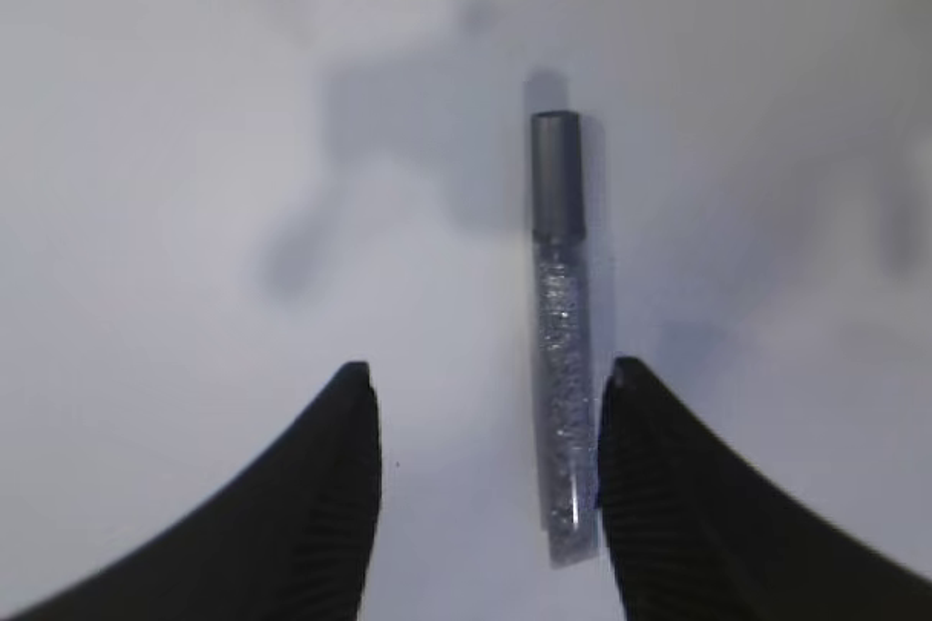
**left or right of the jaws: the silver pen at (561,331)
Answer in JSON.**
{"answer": "right"}

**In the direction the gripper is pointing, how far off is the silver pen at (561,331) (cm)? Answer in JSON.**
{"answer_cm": 6.5}

